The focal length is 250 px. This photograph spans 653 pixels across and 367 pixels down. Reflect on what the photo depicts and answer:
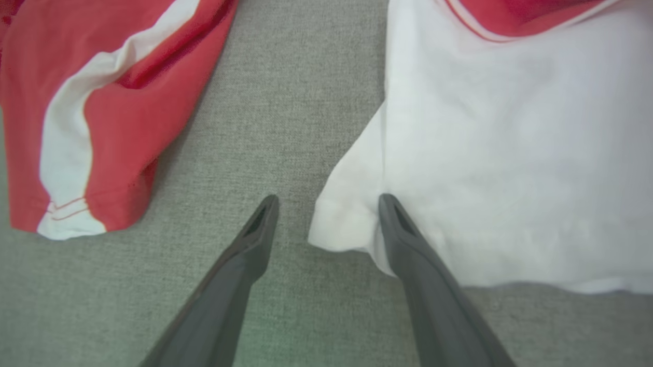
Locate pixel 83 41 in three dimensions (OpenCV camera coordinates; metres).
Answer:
(-0.139, -0.082, 0.138)

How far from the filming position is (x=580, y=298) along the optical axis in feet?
0.29

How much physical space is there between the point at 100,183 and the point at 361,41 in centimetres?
14.3

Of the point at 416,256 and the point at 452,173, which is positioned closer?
the point at 416,256

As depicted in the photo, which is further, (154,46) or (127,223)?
(154,46)

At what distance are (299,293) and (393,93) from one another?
0.321ft

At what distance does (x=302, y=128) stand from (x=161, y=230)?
0.08 metres

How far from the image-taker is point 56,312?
0.367ft

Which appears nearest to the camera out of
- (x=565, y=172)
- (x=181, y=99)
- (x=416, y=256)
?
(x=416, y=256)

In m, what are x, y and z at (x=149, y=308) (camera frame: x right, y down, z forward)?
(-0.079, 0.055, 0.106)

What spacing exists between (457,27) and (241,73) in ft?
0.37

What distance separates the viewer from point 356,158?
0.11 meters

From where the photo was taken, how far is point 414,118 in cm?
11.3

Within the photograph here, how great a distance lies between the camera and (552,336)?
3.37 inches

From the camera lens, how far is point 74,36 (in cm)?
14.0

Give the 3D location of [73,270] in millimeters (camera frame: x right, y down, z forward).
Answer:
(-126, 43, 117)

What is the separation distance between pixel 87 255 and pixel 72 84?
0.09m

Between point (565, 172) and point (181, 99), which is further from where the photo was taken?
point (181, 99)

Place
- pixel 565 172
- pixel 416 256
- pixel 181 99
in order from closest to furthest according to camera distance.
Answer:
pixel 416 256
pixel 565 172
pixel 181 99

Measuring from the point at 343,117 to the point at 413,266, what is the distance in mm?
76

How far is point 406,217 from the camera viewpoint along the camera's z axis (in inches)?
3.44

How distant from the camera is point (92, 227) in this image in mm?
112

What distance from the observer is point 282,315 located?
99mm
